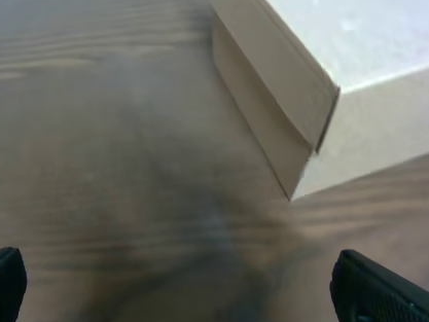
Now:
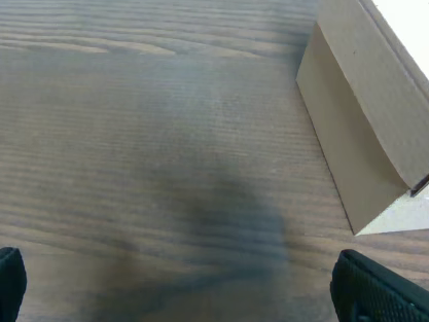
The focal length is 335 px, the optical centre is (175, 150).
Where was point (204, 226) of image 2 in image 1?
[146, 228]
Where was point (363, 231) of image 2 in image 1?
[295, 196]
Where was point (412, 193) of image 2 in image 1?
[316, 152]
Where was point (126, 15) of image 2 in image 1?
[38, 33]
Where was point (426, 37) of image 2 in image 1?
[297, 1]
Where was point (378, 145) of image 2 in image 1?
[284, 112]
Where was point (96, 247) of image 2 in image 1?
[41, 275]
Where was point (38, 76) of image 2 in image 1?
out of view
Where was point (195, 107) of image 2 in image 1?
[121, 111]
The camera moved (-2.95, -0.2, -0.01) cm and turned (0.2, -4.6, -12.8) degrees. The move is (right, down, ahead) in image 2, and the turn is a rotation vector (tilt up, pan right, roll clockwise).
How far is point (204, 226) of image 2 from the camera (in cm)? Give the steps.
In image 1: (146, 228)
Lens distortion: small
Without the rotation = (146, 228) rotated by (-0.2, 4.6, 12.8) degrees = (156, 223)
Disparity in x = 156 - 204 = -48 px
Pixels from centre = 156 - 175 = -19 px
Depth = (focal length * move right - pixels from centre * move ahead) / disparity = (335 * (-2.95) - (-19) * (-0.01)) / (-48) = (-988.25 - 0.19) / (-48) = -988.44 / (-48) = 20.6 cm
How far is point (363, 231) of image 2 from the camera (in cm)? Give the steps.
In image 1: (295, 196)
Lens distortion: small
Without the rotation = (295, 196) rotated by (-0.2, 4.6, 12.8) degrees = (312, 228)
Disparity in x = 312 - 363 = -51 px
Pixels from centre = 312 - 175 = 137 px
Depth = (focal length * move right - pixels from centre * move ahead) / disparity = (335 * (-2.95) - 137 * (-0.01)) / (-51) = (-988.25 - (-1.37)) / (-51) = -986.88 / (-51) = 19.4 cm
